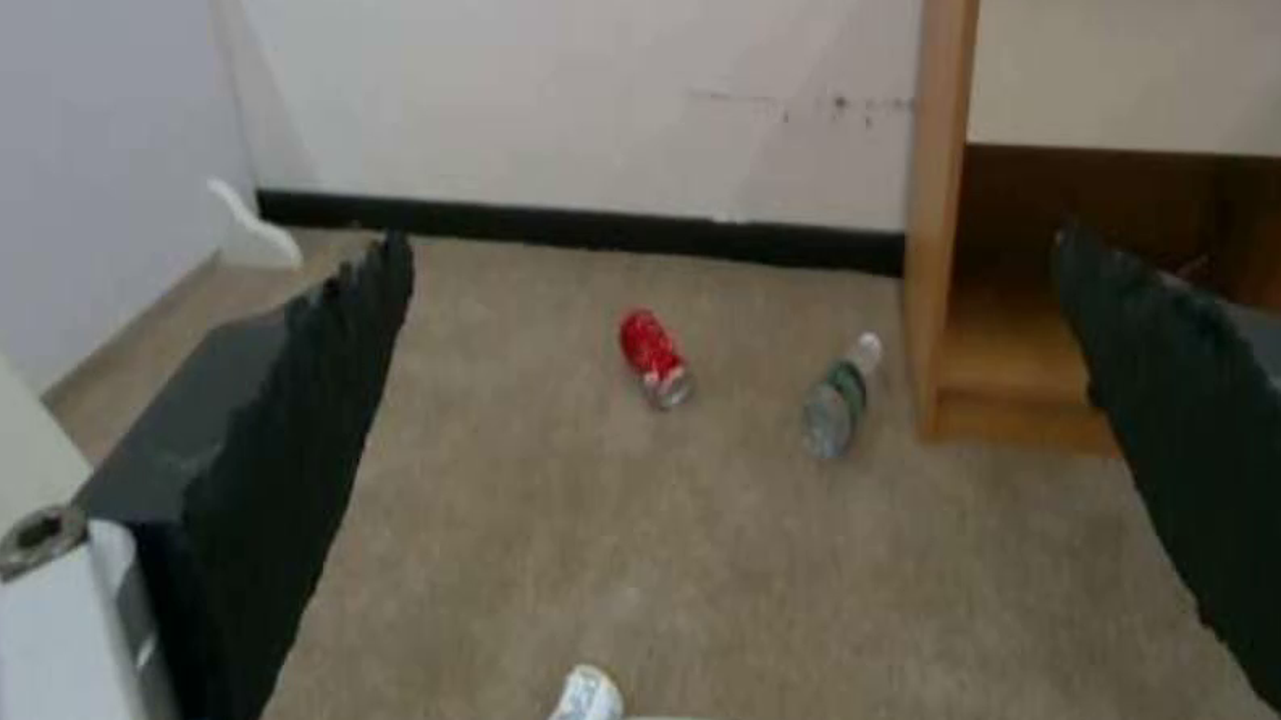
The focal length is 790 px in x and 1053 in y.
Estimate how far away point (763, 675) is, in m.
0.709
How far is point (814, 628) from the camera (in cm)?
74.2
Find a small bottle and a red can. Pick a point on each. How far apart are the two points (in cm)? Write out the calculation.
Small bottle: at (839, 404), depth: about 91.0 cm
Red can: at (651, 355), depth: about 99.6 cm
Offset across the image: about 22.2 cm
Depth offset = 99.6 - 91.0 = 8.6 cm
Straight-line distance = sqrt(offset across the image^2 + depth offset^2) = sqrt(22.2^2 + 8.6^2) = 23.8 cm
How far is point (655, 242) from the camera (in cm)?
125.0
